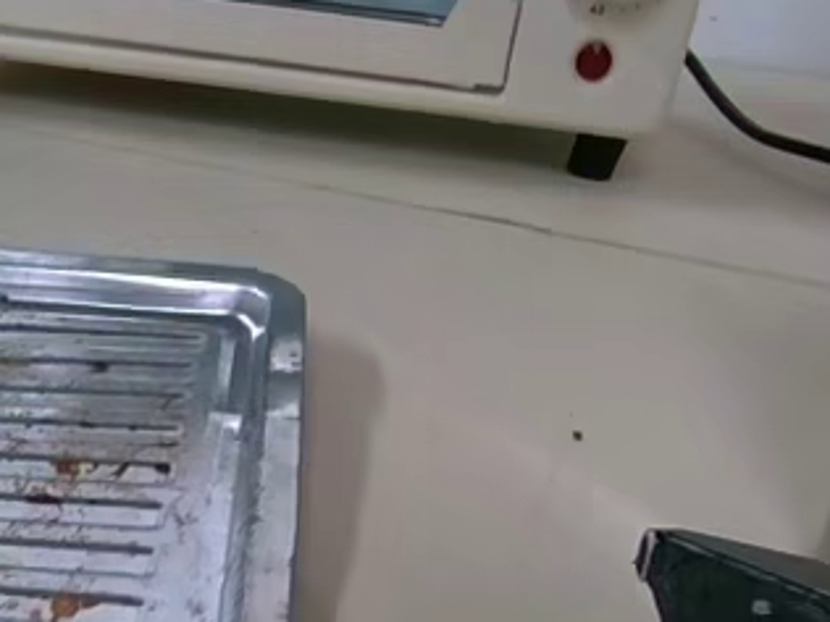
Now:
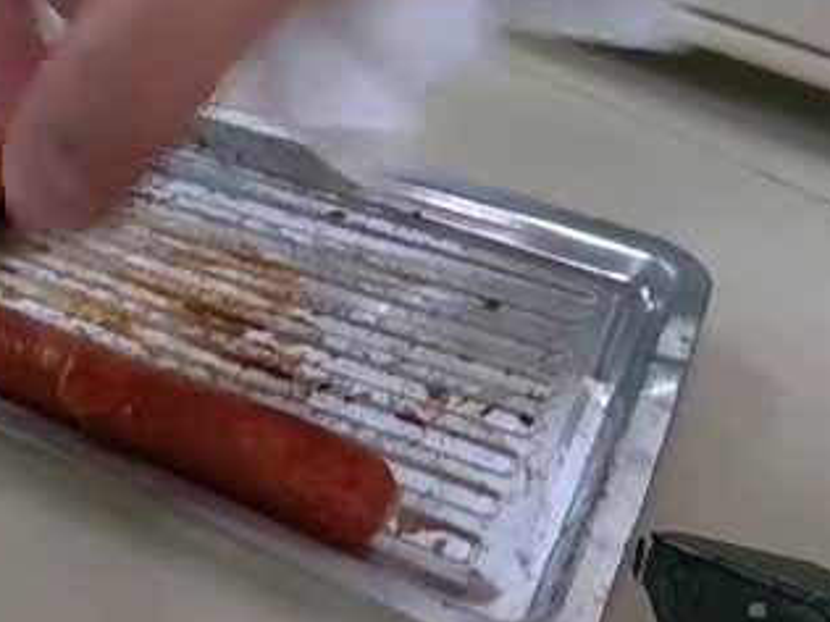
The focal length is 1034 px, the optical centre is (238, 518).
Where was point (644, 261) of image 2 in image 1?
[237, 292]
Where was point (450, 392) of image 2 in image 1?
[78, 461]
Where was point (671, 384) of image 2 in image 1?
[293, 397]
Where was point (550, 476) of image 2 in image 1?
[201, 517]
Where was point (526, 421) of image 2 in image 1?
[163, 469]
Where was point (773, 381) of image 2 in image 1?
[381, 368]
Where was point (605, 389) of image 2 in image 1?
[233, 419]
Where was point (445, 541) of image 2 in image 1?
[108, 613]
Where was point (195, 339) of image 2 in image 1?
out of view
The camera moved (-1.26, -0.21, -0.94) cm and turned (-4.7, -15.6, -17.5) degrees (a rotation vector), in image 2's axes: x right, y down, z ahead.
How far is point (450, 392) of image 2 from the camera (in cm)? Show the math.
In image 1: (78, 461)
Lens distortion: small
Without the rotation = (78, 461) rotated by (4.7, 15.6, 17.5) degrees = (395, 373)
Shift in x = 395 - 450 = -55 px
Pixels from centre = 395 - 238 = 157 px
Depth = (focal length * move right - pixels from centre * move ahead) / shift = (1034 * (-1.26) - 157 * (-0.94)) / (-55) = (-1302.84 - (-147.58)) / (-55) = -1155.26 / (-55) = 21.0 cm
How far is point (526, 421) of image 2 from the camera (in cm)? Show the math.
In image 1: (163, 469)
Lens distortion: small
Without the rotation = (163, 469) rotated by (4.7, 15.6, 17.5) degrees = (476, 405)
Shift in x = 476 - 526 = -50 px
Pixels from centre = 476 - 238 = 238 px
Depth = (focal length * move right - pixels from centre * move ahead) / shift = (1034 * (-1.26) - 238 * (-0.94)) / (-50) = (-1302.84 - (-223.72)) / (-50) = -1079.12 / (-50) = 21.6 cm
